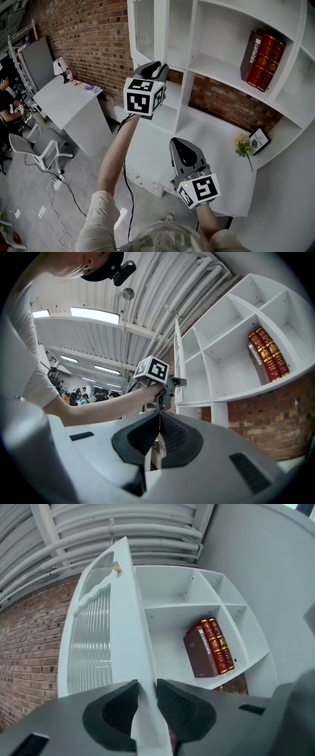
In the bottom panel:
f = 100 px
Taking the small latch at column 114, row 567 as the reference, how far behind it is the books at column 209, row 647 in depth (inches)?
approx. 10 inches
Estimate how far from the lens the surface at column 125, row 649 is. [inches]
approx. 5 inches
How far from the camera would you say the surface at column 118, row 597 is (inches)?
approx. 5 inches
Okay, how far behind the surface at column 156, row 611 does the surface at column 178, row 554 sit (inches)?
approx. 25 inches
